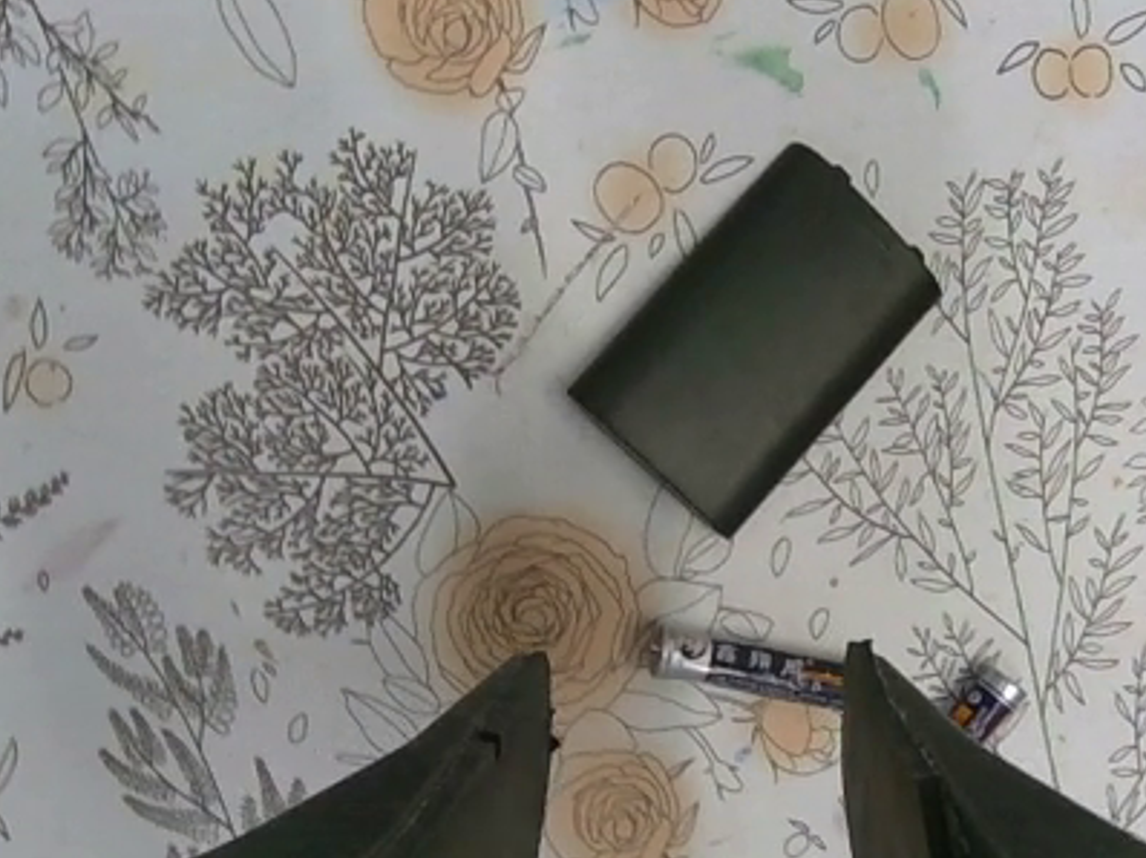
Q1. From the camera, how far is the flat black cover? (in centimetres)
A1. ~20.0 cm

Q2. Looking at the flat black cover, how wide is it? (in centimetres)
A2. ~4.0 cm

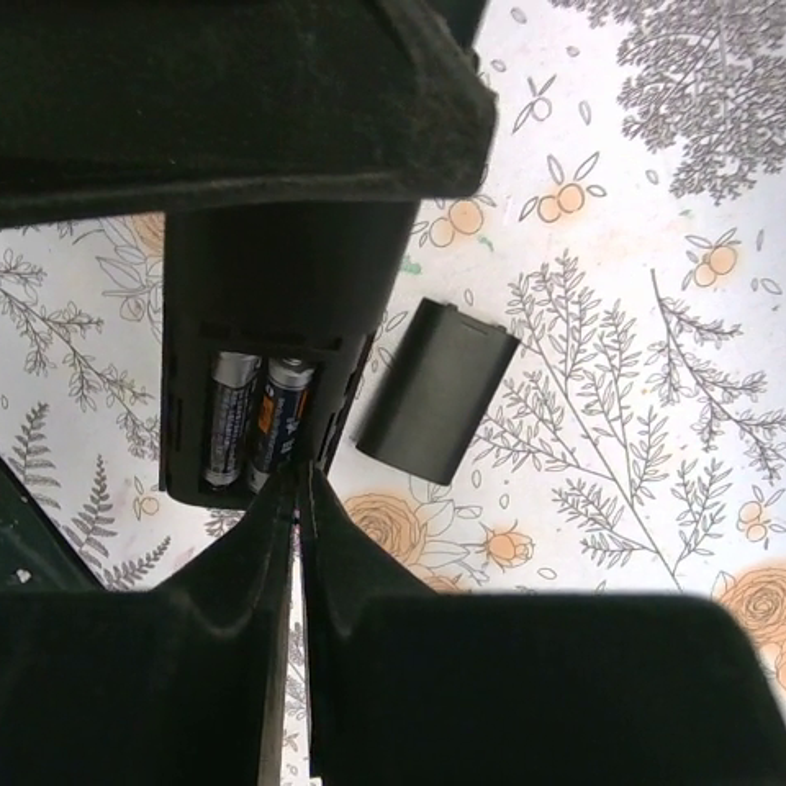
Q3. From the camera, how far is the flat black cover? (in centimetres)
A3. ~23.5 cm

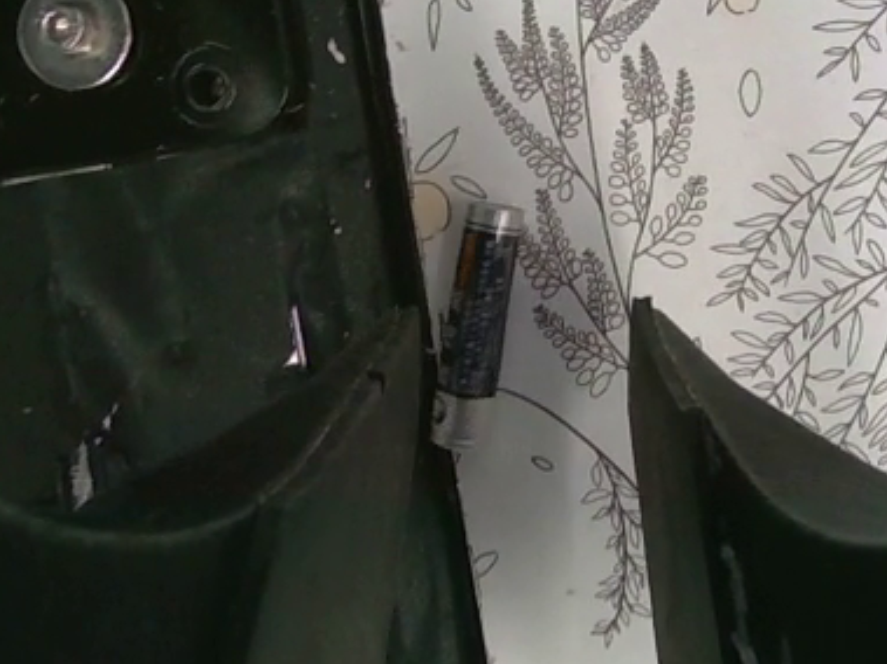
Q4. From the camera, how far is the black base plate? (in centimetres)
A4. ~16.0 cm

